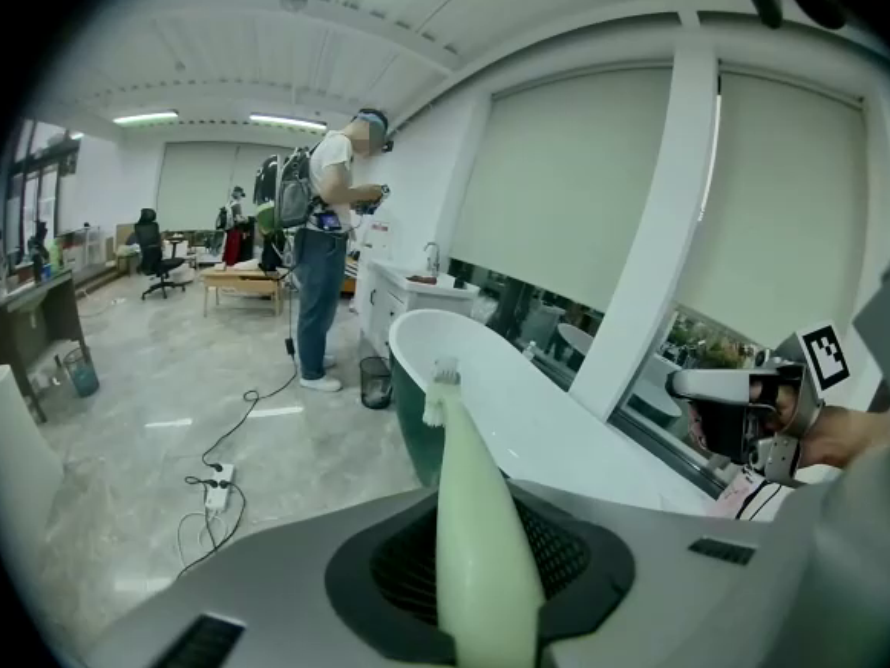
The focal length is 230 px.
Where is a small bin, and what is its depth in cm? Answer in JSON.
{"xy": [376, 374], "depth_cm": 128.2}
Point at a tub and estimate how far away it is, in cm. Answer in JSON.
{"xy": [543, 438], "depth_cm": 109.4}
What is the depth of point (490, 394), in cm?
128.1
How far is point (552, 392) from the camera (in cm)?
109.2
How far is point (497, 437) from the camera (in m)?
1.236
